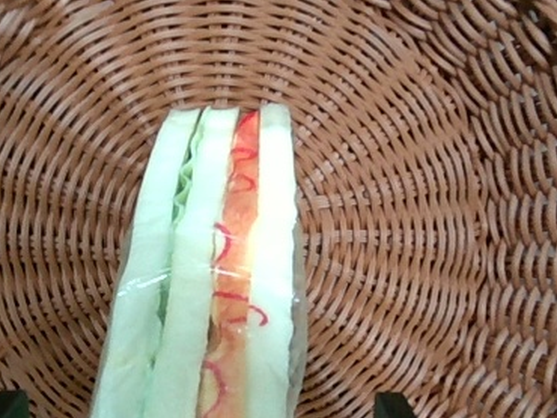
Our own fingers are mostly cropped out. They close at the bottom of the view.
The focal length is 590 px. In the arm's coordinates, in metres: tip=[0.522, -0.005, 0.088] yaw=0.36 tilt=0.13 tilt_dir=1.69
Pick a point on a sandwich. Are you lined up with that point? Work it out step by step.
Sandwich: pixel (208, 357)
Going straight down, the gripper lands at: (206, 400)
Offset right in the image ≈ 0.001 m
Offset up in the image ≈ 0.016 m
Image right, in the arm's axes = (cos(yaw), sin(yaw)) = (cos(0.36), sin(0.36)) = (0.936, 0.352)
Image up, in the arm's axes = (-sin(yaw), cos(yaw)) = (-0.352, 0.936)
Move = offset right * image right + offset up * image up = 0.001 * (0.936, 0.352) + 0.016 * (-0.352, 0.936) = (-0.005, 0.015) m
Goal = tip + move = (0.522, -0.005) + (-0.005, 0.015) = (0.517, 0.010) m
Distance to move = sqrt((-0.005)^2 + 0.015^2) = 0.016 m
Lined up (within 0.02 m)? 0.016 < 0.02, so yes
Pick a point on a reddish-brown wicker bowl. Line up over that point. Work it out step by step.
Reddish-brown wicker bowl: pixel (486, 146)
Going straight down, the gripper lands at: (206, 400)
Offset right in the image ≈ 0.113 m
Offset up in the image ≈ 0.075 m
Image right, in the arm's axes = (cos(yaw), sin(yaw)) = (cos(0.36), sin(0.36)) = (0.936, 0.352)
Image up, in the arm's axes = (-sin(yaw), cos(yaw)) = (-0.352, 0.936)
Move = offset right * image right + offset up * image up = 0.113 * (0.936, 0.352) + 0.075 * (-0.352, 0.936) = (0.079, 0.110) m
Goal = tip + move = (0.522, -0.005) + (0.079, 0.110) = (0.601, 0.105) m
Distance to move = sqrt(0.079^2 + 0.110^2) = 0.135 m
Lined up already (within 0.02 m)? 0.135 >= 0.02, so no
